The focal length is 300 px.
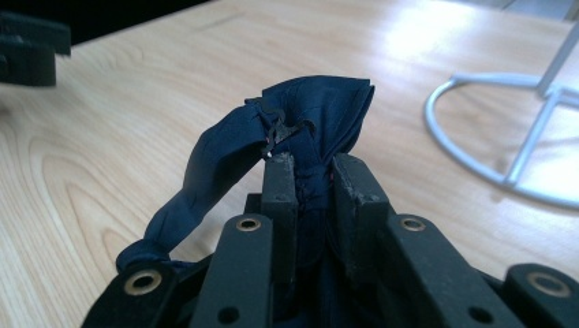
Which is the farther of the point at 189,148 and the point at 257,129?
the point at 189,148

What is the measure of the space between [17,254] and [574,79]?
39.6 centimetres

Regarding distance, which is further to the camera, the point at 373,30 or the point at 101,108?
the point at 373,30

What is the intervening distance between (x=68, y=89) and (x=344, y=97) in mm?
261

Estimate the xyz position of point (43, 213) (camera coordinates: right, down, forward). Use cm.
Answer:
(-13.6, 2.8, 16.3)

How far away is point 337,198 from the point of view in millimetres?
93

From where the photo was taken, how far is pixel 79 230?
0.507 ft

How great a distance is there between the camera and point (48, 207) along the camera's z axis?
16.6 cm

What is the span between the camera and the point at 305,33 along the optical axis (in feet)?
1.083

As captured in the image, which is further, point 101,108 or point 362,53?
point 362,53

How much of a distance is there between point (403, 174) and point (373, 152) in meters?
0.024

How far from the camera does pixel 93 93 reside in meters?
0.254

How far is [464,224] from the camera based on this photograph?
0.488 feet

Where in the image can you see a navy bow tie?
(321, 112)

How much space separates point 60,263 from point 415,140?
0.211 m

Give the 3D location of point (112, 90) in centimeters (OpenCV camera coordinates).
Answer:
(-15.3, -6.3, 25.6)

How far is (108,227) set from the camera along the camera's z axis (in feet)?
0.510

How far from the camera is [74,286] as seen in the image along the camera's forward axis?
0.133 metres
